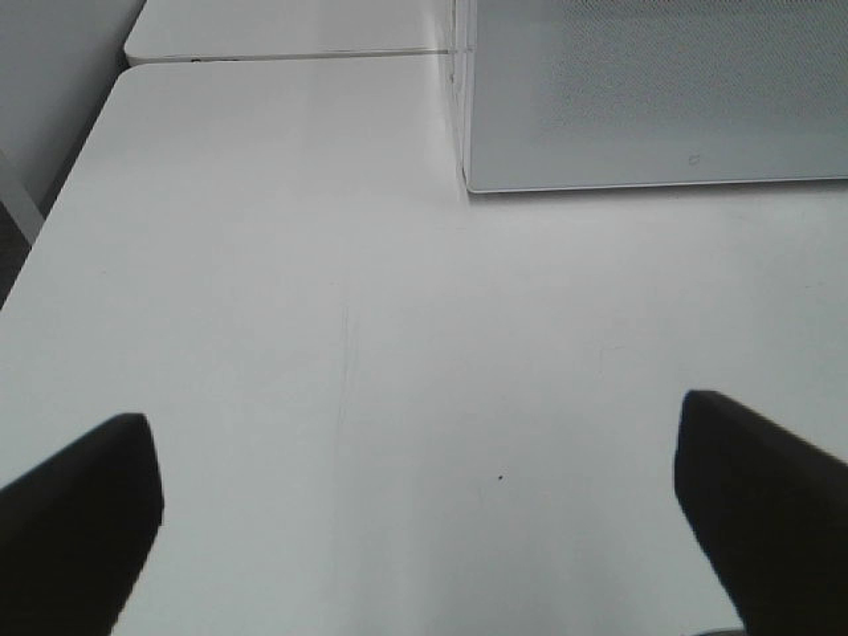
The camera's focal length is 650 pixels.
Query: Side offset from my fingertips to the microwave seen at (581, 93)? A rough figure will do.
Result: 12 cm right.
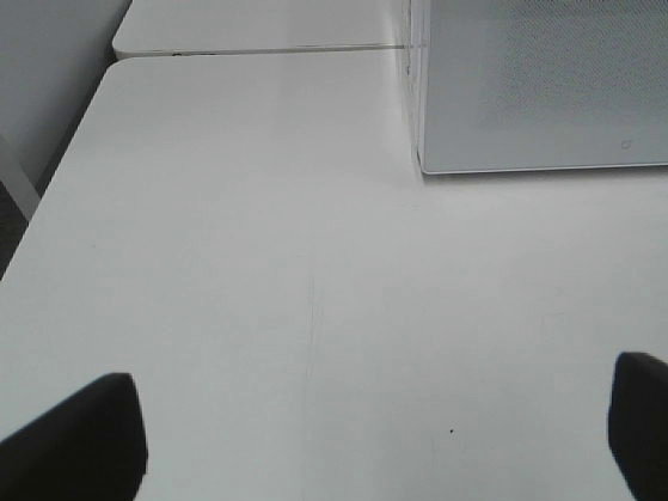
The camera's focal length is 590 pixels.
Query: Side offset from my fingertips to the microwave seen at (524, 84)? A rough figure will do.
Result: 12 cm right.
